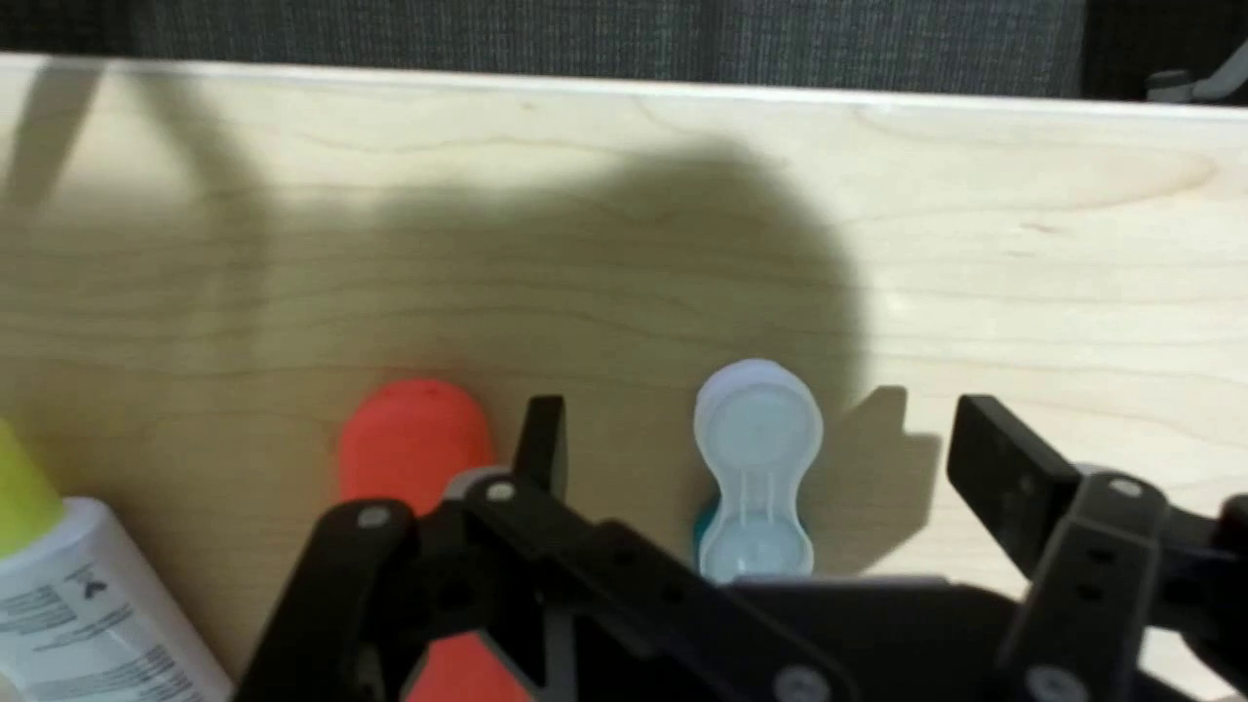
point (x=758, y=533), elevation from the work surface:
2 cm
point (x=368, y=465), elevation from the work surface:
2 cm
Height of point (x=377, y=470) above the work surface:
2 cm
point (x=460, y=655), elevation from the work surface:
2 cm
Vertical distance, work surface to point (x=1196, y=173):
0 cm
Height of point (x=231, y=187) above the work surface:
0 cm
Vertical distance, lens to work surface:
16 cm
